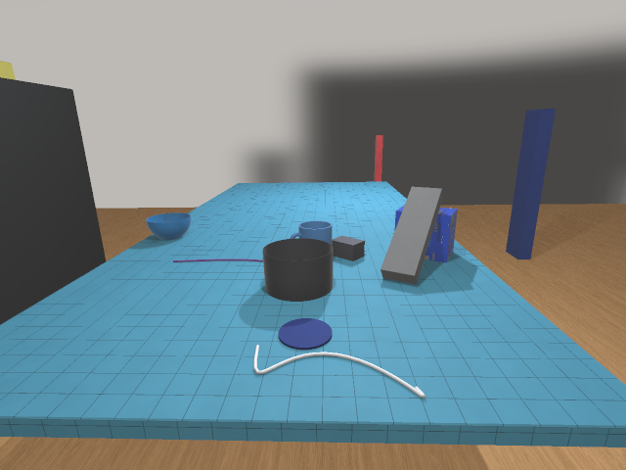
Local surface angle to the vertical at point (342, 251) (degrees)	0
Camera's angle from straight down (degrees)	74
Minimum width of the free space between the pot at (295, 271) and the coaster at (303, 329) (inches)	2.8
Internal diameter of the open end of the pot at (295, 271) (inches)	5.6
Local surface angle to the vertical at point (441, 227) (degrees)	0
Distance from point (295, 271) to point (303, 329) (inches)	4.8
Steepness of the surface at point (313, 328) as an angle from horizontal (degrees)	0
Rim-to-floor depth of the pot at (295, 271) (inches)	3.0
